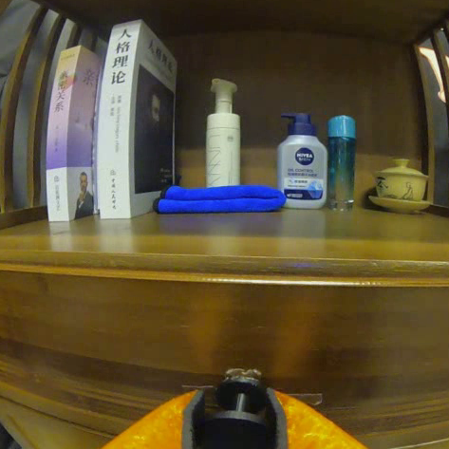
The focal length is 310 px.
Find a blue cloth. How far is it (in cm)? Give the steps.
Location: (224, 191)
Endpoints: (163, 192), (283, 193)
Size in the image = sqrt((283 - 163)**2 + (193 - 192)**2) = 120 px
Real size ~ 13.0 cm
Depth = focal length * real size / size in the image = 310 * 13.0 / 120 = 33.6 cm
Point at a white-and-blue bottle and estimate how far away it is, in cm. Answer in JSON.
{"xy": [300, 151], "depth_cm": 34.1}
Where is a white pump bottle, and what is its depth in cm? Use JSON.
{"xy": [220, 122], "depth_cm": 34.8}
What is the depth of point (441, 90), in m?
0.329
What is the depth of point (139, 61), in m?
0.249
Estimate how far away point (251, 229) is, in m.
0.223
